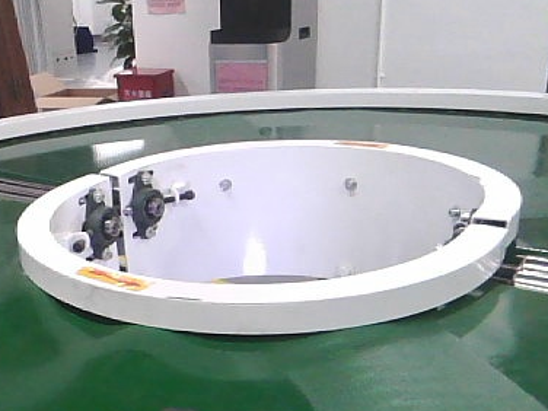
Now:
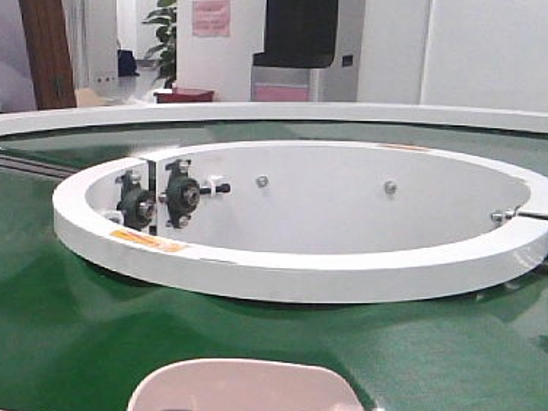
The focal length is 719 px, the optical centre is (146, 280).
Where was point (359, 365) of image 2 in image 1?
[325, 401]
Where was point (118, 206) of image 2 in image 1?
[84, 226]
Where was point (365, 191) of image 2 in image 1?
[326, 189]
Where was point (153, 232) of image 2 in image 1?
[121, 251]
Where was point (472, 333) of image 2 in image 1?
[433, 356]
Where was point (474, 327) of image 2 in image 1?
[434, 349]
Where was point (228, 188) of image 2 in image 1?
[192, 195]
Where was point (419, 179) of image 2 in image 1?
[378, 176]
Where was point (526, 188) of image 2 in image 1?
[481, 188]
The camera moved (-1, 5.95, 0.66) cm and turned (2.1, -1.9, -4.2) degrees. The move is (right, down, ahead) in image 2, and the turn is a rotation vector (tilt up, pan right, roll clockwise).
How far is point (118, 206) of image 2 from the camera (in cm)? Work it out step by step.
In image 1: (84, 226)
Lens distortion: small
With the camera's turn undone = (84, 226) rotated by (-2.1, 1.9, 4.2) degrees = (111, 249)
Shift in y = 249 - 206 = 43 px
Pixels from centre = 249 - 280 = -31 px
Depth = (focal length * move down - pixels from centre * move ahead) / shift = (719 * 5.95 - (-31) * 0.66) / 43 = (4278.05 - (-20.46)) / 43 = 4298.51 / 43 = 100.0 cm
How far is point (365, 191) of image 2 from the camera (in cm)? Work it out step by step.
In image 1: (326, 189)
Lens distortion: small
With the camera's turn undone = (326, 189) rotated by (-2.1, 1.9, 4.2) degrees = (356, 229)
Shift in y = 229 - 191 = 38 px
Pixels from centre = 229 - 280 = -51 px
Depth = (focal length * move down - pixels from centre * move ahead) / shift = (719 * 5.95 - (-51) * 0.66) / 38 = (4278.05 - (-33.66)) / 38 = 4311.71 / 38 = 113.5 cm
